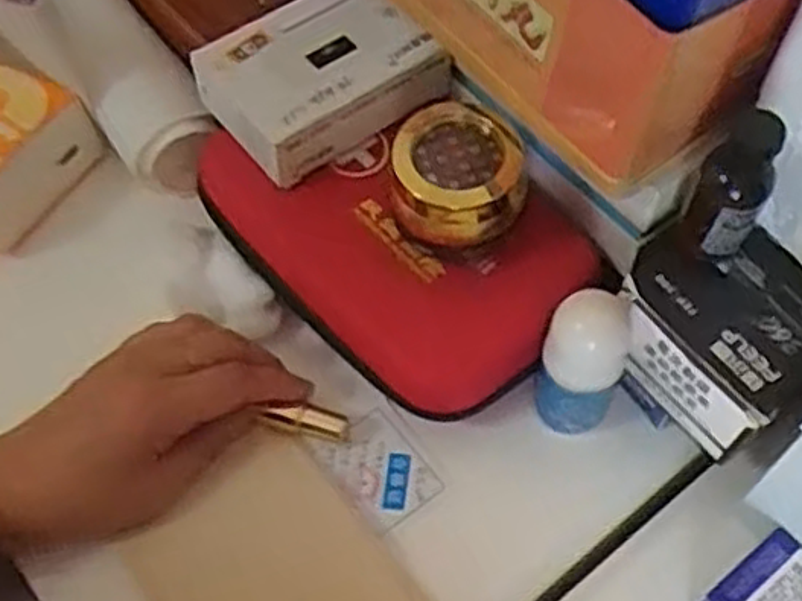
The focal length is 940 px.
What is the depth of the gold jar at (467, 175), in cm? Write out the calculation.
Opposite edges: (458, 101), (458, 249)
Real size ≈ 7.0 cm
Apparent size = 249 - 101 = 148 px
Depth = focal length * real size / apparent size = 940 * 7.0 / 148 = 44.5 cm
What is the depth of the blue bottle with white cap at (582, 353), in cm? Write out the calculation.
Opposite edges: (601, 288), (564, 435)
Real size ≈ 7.2 cm
Apparent size = sqrt((601 - 564)^2 + (435 - 288)^2) = 152 px
Depth = focal length * real size / apparent size = 940 * 7.2 / 152 = 44.5 cm
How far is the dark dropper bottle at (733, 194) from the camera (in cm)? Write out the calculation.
Opposite edges: (770, 111), (699, 253)
Real size ≈ 6.8 cm
Apparent size = sqrt((770 - 699)^2 + (253 - 111)^2) = 159 px
Depth = focal length * real size / apparent size = 940 * 6.8 / 159 = 40.2 cm
